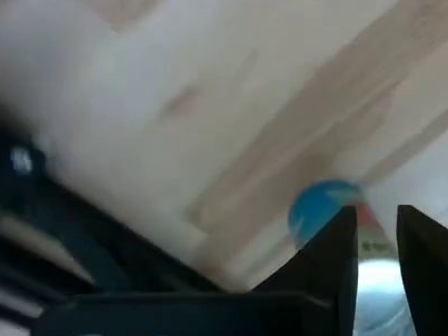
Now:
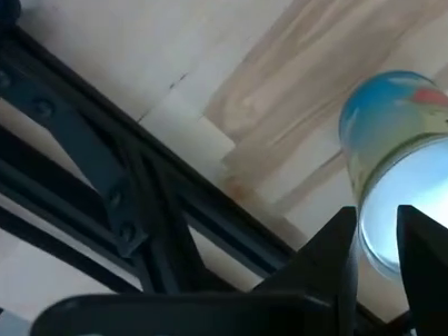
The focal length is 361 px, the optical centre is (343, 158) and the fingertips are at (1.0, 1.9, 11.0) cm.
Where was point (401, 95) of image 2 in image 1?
[334, 210]
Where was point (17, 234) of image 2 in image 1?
[5, 317]
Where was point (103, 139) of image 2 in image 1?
[100, 241]
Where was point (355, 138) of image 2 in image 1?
[302, 235]
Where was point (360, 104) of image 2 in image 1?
[304, 211]
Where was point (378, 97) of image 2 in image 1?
[317, 208]
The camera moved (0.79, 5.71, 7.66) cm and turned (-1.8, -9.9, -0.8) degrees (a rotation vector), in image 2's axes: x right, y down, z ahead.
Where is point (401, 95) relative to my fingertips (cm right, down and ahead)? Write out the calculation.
Same point in image 1: (334, 210)
Lens distortion: small
Without the rotation = (334, 210) rotated by (1.8, 9.9, 0.8) degrees = (396, 199)
Disparity in y = 199 − 95 = 104 px
Pixels from centre = 199 − 158 = 41 px
Depth = (focal length × move down − pixels from centre × move ahead) / disparity = (361 × 5.71 − 41 × 7.66) / 104 = (2061.31 − 314.06) / 104 = 1747.25 / 104 = 16.8 cm
Right of the camera = (x − centre x) × depth / focal length = (401 − 343) × 16.8 / 361 = 2.7 cm
Down from the camera = (y − centre y) × depth / focal length = (95 − 158) × 16.8 / 361 = -2.9 cm
From the fingertips = (right, down, depth) − fingertips = (2.7, -2.9, 16.8) − (1.0, 1.9, 11.0) = (1.7, -4.8, 5.8) cm
Between the fingers? no
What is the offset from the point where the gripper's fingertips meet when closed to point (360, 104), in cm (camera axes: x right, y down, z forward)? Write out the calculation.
Same point in image 1: (304, 211)
Lens distortion: small
Without the rotation = (304, 211) rotated by (1.8, 9.9, 0.8) degrees = (366, 199)
Disparity in y = 199 − 104 = 95 px
Pixels from centre = 199 − 158 = 41 px
Depth = (focal length × move down − pixels from centre × move ahead) / disparity = (361 × 5.71 − 41 × 7.66) / 95 = (2061.31 − 314.06) / 95 = 1747.25 / 95 = 18.4 cm
Right of the camera = (x − centre x) × depth / focal length = (360 − 343) × 18.4 / 361 = 0.9 cm
Down from the camera = (y − centre y) × depth / focal length = (104 − 158) × 18.4 / 361 = -2.8 cm
From the fingertips = (right, down, depth) − fingertips = (0.9, -2.8, 18.4) − (1.0, 1.9, 11.0) = (-0.1, -4.7, 7.4) cm
Between the fingers? no
